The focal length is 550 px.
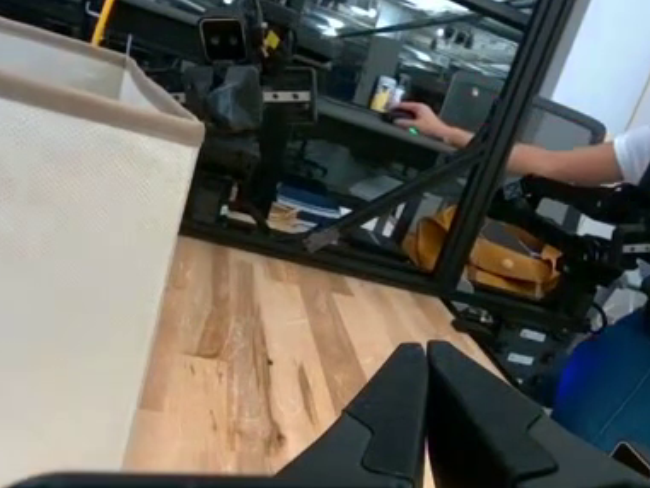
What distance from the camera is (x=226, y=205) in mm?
720

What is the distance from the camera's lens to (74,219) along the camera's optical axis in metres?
0.23

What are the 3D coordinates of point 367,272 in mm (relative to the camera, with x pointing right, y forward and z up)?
(56, 719, -38)

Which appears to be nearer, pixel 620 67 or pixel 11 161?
pixel 11 161

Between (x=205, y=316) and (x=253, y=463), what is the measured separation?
0.600 feet

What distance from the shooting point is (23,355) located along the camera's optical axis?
0.817 ft

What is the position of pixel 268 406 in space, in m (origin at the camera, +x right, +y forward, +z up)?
(-0.039, 0.387, -0.115)

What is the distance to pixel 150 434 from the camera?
333mm

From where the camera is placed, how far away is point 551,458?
0.192ft

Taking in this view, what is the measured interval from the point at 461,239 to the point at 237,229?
30.7cm

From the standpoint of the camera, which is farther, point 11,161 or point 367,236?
point 367,236

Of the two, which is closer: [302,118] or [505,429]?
[505,429]

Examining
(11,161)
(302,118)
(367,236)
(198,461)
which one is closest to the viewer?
(11,161)

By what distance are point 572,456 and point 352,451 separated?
0.03 metres

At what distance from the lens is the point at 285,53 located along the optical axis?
0.56 m

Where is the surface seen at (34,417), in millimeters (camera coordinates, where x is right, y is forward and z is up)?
(-135, 261, -81)

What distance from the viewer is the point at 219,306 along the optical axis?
20.33 inches

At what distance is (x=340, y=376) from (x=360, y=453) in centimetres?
40.7

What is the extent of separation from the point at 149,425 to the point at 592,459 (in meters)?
0.32

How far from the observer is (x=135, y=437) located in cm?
32.4

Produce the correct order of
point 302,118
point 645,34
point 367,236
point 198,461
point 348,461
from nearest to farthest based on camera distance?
point 348,461
point 198,461
point 302,118
point 367,236
point 645,34

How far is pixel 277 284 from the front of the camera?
0.60 meters

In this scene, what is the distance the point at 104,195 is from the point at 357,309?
1.313 feet
